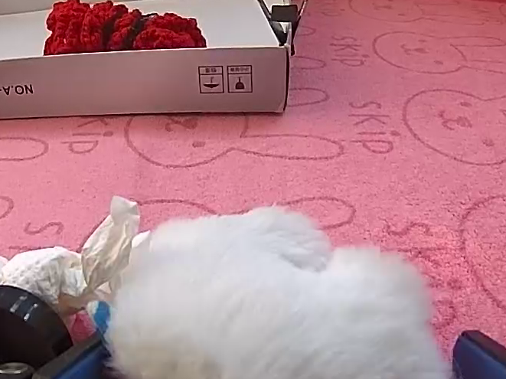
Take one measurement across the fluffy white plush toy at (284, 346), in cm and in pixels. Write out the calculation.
True span ≈ 6.9 cm
Edge pixels: (113, 371), (432, 326)
Span in the image = √((432 − 113)² + (371 − 326)²) = 322 px
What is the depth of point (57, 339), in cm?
13.1
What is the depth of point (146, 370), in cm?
10.9
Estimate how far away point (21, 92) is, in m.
0.27
